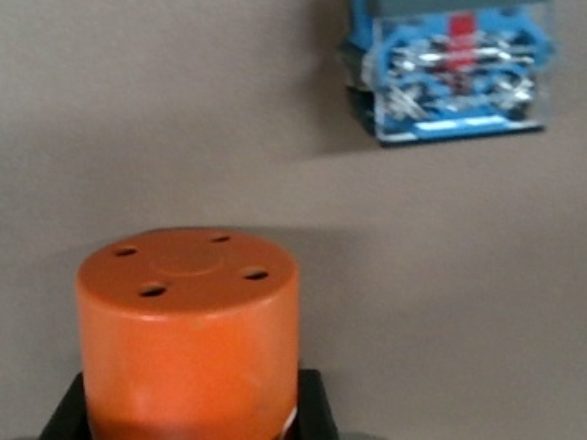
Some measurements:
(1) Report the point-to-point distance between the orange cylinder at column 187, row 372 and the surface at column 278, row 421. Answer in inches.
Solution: 1.0 inches
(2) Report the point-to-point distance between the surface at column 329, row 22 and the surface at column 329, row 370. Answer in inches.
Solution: 3.4 inches
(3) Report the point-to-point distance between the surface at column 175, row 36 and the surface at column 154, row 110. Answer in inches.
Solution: 0.7 inches
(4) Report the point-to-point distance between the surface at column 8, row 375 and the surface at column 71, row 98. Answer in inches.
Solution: 2.8 inches
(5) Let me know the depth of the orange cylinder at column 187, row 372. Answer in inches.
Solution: 4.5 inches
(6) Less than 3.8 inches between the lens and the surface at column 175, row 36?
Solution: no
